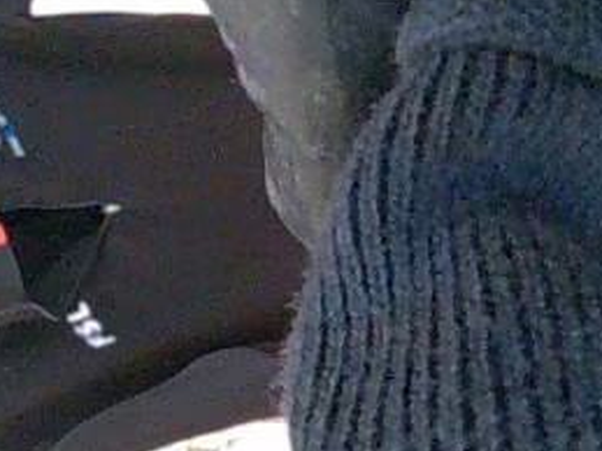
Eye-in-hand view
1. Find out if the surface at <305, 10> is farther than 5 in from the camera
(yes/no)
No
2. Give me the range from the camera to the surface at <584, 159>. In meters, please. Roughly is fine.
Close to 0.06 m.
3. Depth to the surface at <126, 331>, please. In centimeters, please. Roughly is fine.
Maybe 75 cm.
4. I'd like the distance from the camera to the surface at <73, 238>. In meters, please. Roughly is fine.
It's 0.76 m away.
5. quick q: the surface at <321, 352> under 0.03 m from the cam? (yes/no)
No
